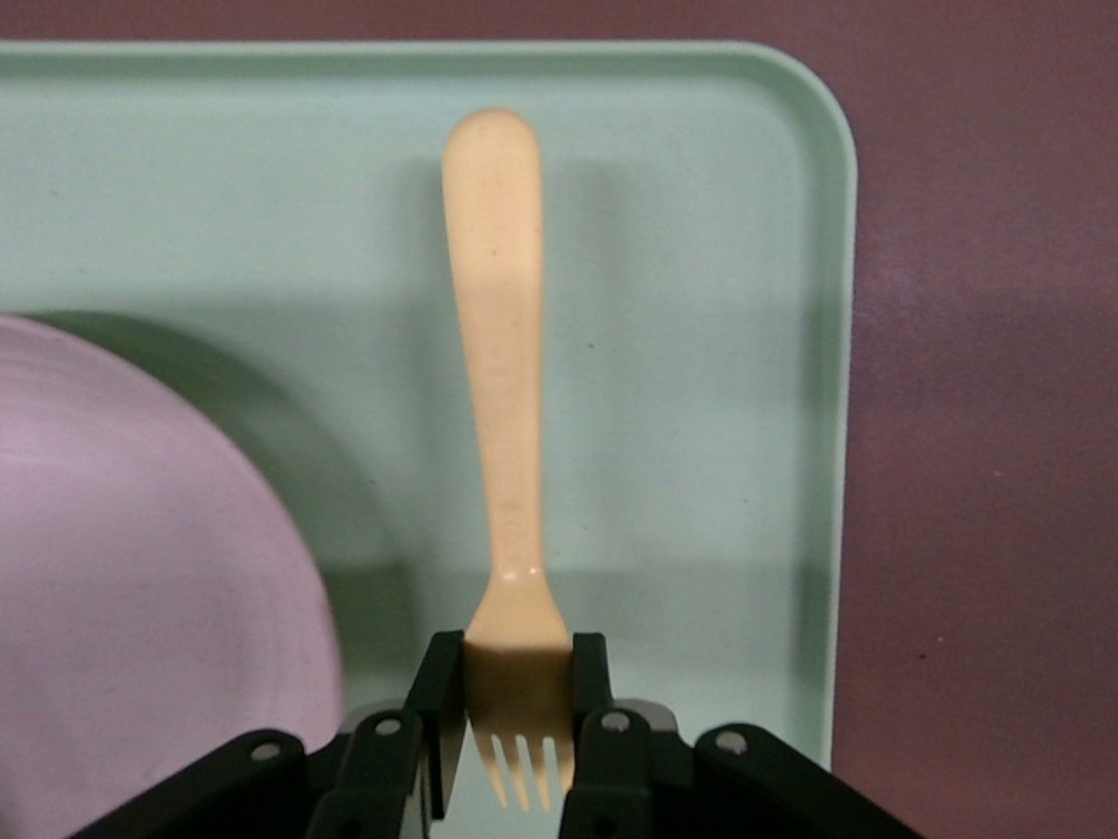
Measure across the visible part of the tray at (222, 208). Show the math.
Physical size ≈ 16.5 cm
Edges: (427, 44), (427, 635)
Apparent size = 635 - 44 = 591 px
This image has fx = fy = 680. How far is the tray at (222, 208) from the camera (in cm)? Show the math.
Distance = focal length · physical size / apparent size = 680 · 16.5 / 591 = 19.0 cm
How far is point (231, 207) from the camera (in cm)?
18.3
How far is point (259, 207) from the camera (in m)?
0.18
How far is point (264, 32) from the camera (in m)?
0.18
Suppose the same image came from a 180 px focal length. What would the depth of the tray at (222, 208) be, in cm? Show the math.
Distance = focal length · physical size / apparent size = 180 · 16.5 / 591 = 5.0 cm
